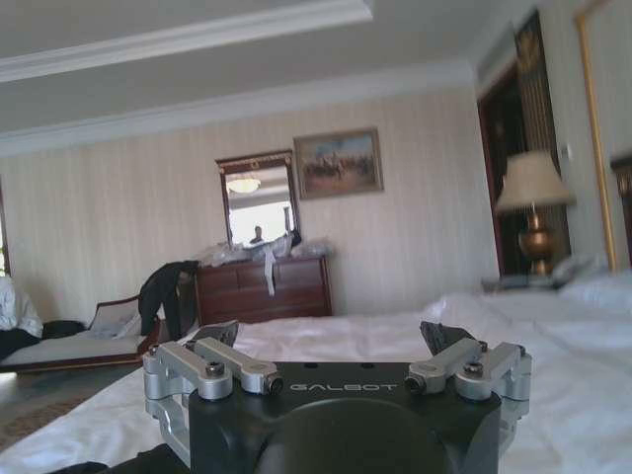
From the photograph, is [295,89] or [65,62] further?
[295,89]

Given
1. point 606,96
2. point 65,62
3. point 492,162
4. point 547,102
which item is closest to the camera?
point 606,96

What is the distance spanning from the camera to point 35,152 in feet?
13.18

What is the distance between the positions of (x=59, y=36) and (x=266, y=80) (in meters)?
1.59

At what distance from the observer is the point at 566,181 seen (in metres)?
2.33

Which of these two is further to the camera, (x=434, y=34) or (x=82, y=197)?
(x=82, y=197)

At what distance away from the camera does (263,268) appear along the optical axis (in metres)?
3.30

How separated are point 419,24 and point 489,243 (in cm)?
199.5

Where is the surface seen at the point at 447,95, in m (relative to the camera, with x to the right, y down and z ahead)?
(1.298, -1.378, 3.638)

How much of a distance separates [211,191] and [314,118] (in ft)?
4.05

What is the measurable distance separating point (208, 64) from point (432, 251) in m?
2.55

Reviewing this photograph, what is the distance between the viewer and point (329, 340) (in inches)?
53.82

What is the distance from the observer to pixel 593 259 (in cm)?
198.9

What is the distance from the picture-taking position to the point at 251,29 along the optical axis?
2.78 metres

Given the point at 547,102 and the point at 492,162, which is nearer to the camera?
the point at 547,102

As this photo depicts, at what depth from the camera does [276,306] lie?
3.28 m

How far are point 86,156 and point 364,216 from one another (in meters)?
2.92

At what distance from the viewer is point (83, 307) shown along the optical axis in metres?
3.95

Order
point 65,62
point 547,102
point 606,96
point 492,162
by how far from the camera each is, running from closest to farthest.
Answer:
point 606,96
point 547,102
point 65,62
point 492,162

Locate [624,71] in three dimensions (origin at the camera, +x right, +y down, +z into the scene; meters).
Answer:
(1.462, -0.789, 1.784)

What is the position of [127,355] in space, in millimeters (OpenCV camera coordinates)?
(-1482, 928, 3116)

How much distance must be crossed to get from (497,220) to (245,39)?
262.2 cm

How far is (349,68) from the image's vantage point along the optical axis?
350.2 centimetres
